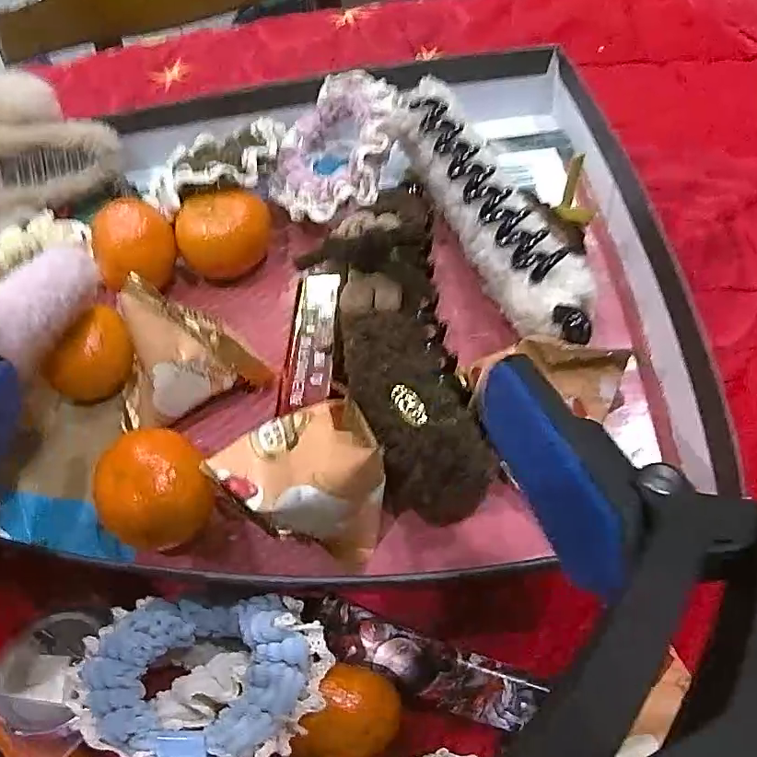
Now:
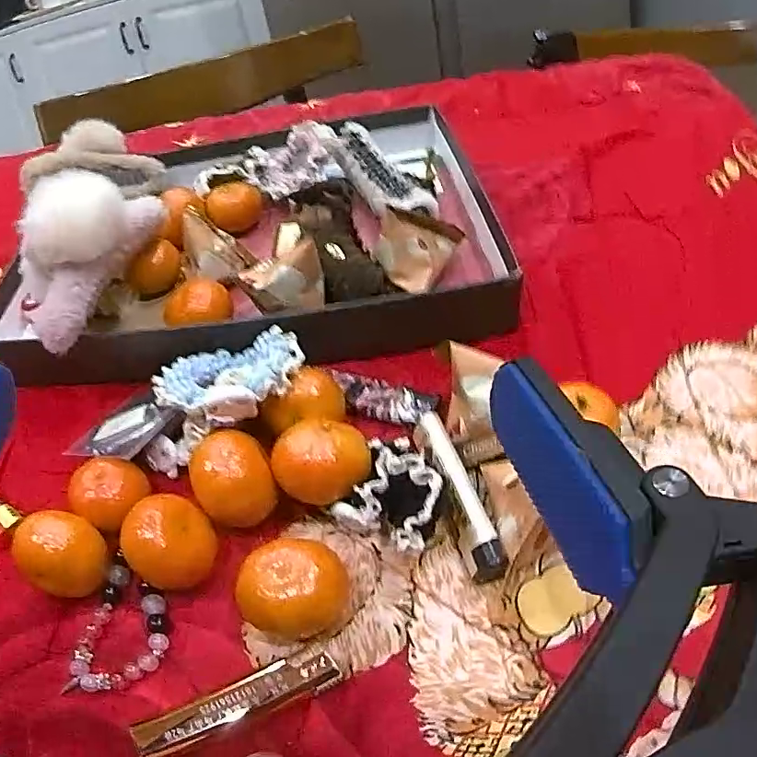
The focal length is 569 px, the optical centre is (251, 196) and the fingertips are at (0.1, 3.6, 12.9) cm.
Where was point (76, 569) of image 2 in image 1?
out of view
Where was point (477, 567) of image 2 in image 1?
out of view
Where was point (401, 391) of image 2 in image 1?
[501, 682]
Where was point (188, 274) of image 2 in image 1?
[136, 402]
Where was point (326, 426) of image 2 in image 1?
out of view
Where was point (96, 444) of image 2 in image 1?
[5, 708]
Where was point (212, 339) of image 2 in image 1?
[172, 585]
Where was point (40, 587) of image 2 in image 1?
out of view
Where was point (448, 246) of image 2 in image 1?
[613, 379]
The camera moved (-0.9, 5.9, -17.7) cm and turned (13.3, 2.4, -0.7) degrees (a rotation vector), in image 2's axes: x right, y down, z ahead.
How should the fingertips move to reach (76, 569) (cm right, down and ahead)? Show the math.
Match in image 1: out of view, so can't triangulate
Depth by eye ≈ 18.2 cm
Right of the camera ≈ -6.9 cm
Down from the camera ≈ 14.8 cm
Offset = (right, down, depth) - fingertips = (-6.9, 14.8, 18.2) - (0.1, 3.6, 12.9) = (-7.0, 11.2, 5.3) cm
Between the fingers? no
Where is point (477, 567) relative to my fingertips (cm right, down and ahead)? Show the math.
Match in image 1: out of view, so can't triangulate
Depth by eye ≈ 15.9 cm
Right of the camera ≈ 8.1 cm
Down from the camera ≈ 13.2 cm
Offset = (right, down, depth) - fingertips = (8.1, 13.2, 15.9) - (0.1, 3.6, 12.9) = (8.0, 9.6, 3.0) cm
Between the fingers? no
